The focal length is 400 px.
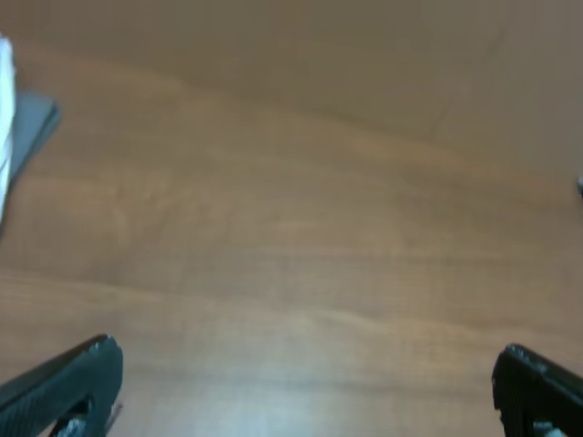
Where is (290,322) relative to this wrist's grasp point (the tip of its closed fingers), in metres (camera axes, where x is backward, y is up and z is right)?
(-0.290, -0.067, -0.004)

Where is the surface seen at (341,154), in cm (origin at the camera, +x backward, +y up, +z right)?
(-59.8, 9.7, 7.7)

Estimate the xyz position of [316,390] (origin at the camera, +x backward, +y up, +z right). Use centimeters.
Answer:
(-34.7, -15.2, 2.2)

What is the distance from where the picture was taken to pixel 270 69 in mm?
600

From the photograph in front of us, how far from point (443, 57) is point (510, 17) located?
101 mm

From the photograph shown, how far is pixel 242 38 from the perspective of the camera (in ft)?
1.844

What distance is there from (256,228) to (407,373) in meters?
0.220

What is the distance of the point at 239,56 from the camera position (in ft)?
1.912

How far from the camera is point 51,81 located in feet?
1.700

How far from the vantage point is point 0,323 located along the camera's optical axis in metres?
0.314

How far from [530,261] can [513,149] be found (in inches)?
10.45

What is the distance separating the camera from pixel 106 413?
92mm

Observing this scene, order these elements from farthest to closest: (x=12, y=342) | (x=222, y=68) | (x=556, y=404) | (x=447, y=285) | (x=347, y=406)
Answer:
1. (x=222, y=68)
2. (x=447, y=285)
3. (x=347, y=406)
4. (x=12, y=342)
5. (x=556, y=404)

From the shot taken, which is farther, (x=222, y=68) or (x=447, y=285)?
(x=222, y=68)

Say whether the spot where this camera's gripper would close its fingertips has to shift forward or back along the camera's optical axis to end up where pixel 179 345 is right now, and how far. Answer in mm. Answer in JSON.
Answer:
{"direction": "forward", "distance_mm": 246}

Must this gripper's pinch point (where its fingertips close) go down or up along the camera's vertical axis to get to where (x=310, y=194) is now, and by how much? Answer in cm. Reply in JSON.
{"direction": "up", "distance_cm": 6.5}

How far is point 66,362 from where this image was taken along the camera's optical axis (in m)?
0.078

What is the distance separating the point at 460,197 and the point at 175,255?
0.450m

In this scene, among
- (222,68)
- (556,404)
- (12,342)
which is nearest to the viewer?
(556,404)

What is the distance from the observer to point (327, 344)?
0.380 meters

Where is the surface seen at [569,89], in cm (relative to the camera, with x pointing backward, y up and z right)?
(-62.9, 21.6, 46.2)

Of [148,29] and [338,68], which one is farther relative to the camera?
[338,68]

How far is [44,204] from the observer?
1.296ft

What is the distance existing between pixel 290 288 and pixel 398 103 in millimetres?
396

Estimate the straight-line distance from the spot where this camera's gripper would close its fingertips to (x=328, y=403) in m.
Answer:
0.279

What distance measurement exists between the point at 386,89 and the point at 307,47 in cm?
14.6

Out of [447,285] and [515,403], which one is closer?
[515,403]
